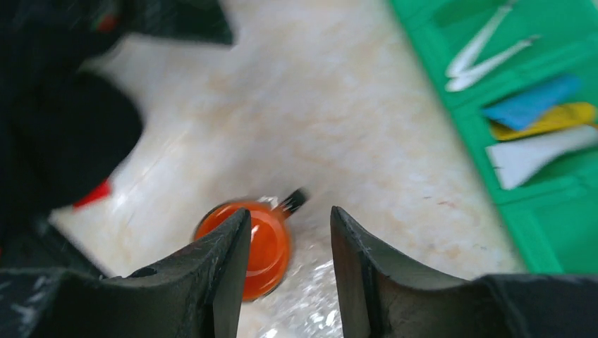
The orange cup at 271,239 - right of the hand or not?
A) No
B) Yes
A
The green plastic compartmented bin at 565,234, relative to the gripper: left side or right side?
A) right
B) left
A
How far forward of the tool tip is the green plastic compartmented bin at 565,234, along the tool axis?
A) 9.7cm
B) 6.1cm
A
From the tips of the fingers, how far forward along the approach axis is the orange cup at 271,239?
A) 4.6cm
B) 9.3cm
A
